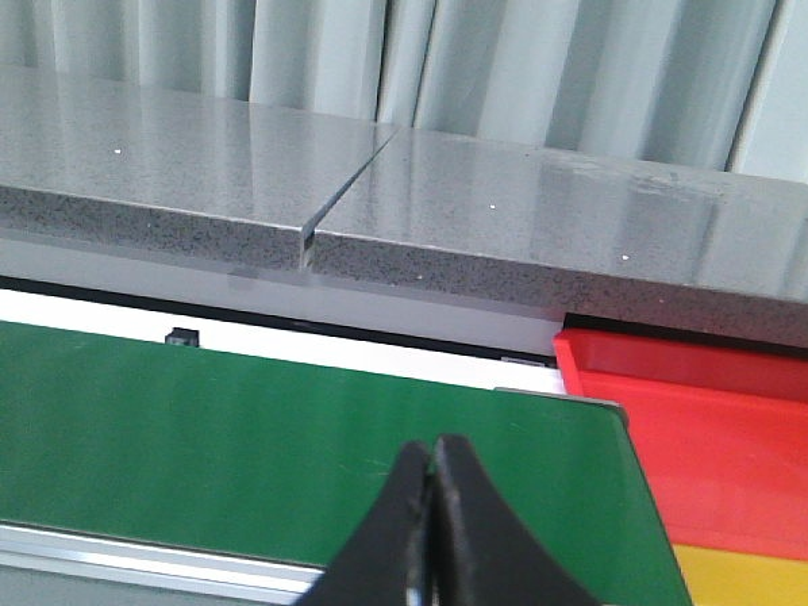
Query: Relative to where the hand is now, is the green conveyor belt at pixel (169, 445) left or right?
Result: Left, as far as I can tell.
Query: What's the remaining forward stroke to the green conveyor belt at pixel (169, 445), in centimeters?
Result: Close to 16.6 cm.
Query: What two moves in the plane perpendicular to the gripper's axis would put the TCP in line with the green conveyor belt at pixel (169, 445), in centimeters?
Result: It's 12.3 cm to the left and 9.5 cm down in the gripper's frame.
